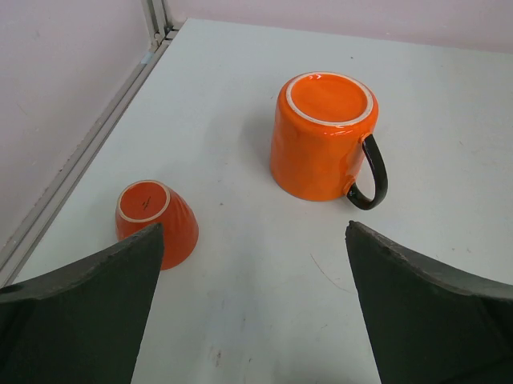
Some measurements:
The mug is approximately 8 cm in width.
